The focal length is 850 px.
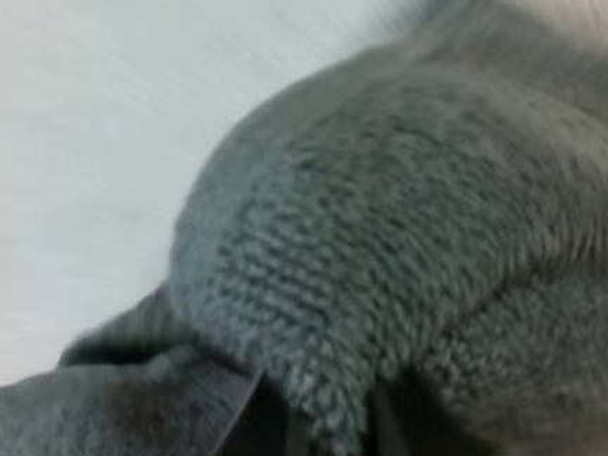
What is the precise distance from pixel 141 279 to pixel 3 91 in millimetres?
93

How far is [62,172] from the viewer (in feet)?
1.048

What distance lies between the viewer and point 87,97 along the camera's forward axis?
314 millimetres

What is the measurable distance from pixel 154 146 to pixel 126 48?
38mm

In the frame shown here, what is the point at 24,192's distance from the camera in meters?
0.325

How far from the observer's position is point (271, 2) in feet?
0.954

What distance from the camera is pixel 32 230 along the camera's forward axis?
12.77 inches

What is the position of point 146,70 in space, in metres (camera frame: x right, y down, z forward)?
(-0.057, -0.057, 0.306)

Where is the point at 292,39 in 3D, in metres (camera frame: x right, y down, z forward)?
(-0.004, -0.064, 0.289)

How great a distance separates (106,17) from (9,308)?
117 mm

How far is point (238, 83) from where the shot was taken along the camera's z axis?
0.295 metres

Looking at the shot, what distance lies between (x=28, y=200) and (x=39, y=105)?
1.43 inches

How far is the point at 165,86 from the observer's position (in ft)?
0.997

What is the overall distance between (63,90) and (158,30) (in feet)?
0.146

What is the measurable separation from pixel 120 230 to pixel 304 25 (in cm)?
9.9

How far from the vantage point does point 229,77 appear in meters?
0.296

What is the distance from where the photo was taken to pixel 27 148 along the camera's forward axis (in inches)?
12.76

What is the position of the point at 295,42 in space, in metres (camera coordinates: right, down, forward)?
(-0.003, -0.063, 0.289)
